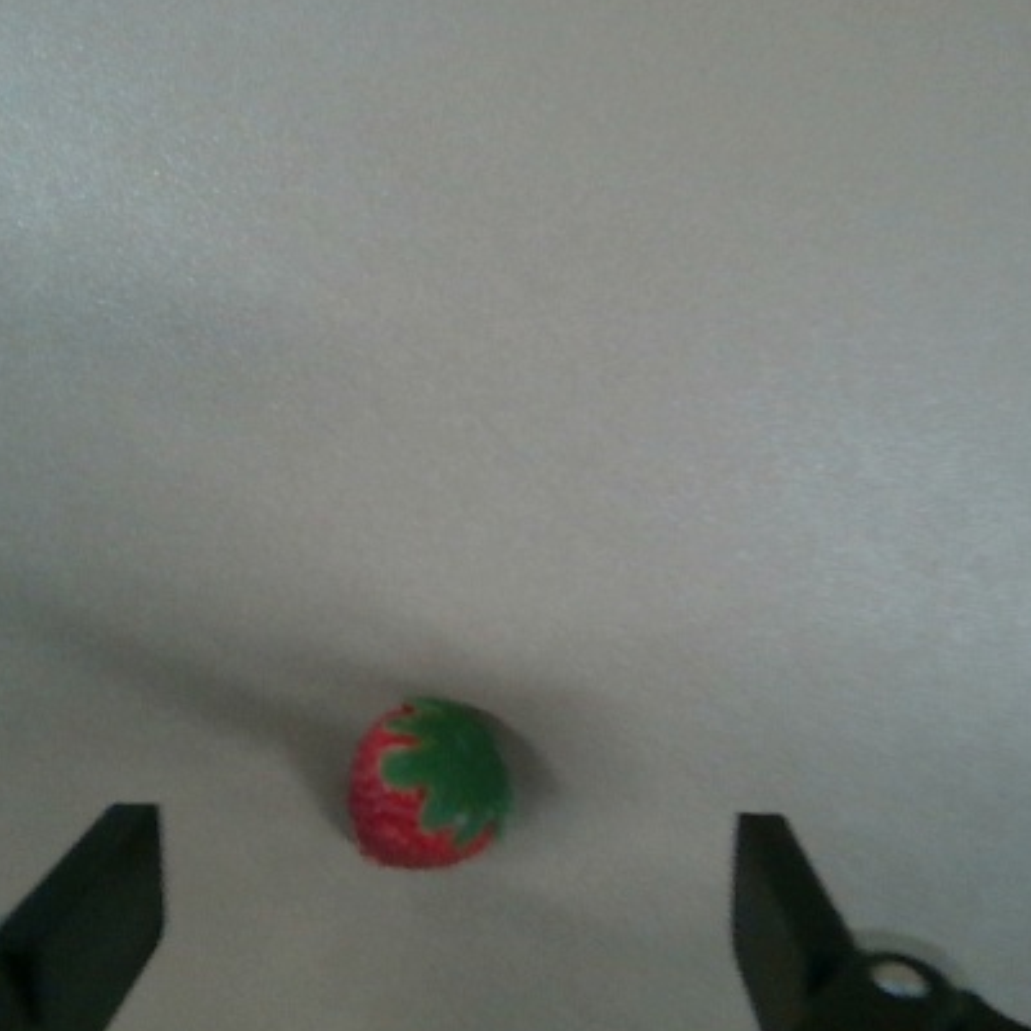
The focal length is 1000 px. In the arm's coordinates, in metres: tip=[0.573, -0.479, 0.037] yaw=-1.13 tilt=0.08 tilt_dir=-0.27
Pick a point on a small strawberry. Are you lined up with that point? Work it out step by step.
Small strawberry: at (430, 782)
Spot straight below the gripper: (450, 840)
Offset right in the picture ≈ -0.002 m
Offset up in the picture ≈ 0.011 m
Picture right, in the arm's axes = (cos(yaw), sin(yaw)) = (cos(-1.13), sin(-1.13)) = (0.427, -0.904)
Picture up, in the arm's axes = (-sin(yaw), cos(yaw)) = (0.904, 0.427)
Move = offset right × picture right + offset up × picture up = -0.002 × (0.427, -0.904) + 0.011 × (0.904, 0.427) = (0.009, 0.007) m
Goal = tip + move = (0.573, -0.479) + (0.009, 0.007) = (0.582, -0.472) m
Length of the move = √(0.009² + 0.007²) = 0.011 m
Lined up (within 0.02 m)? 0.011 < 0.02, so yes
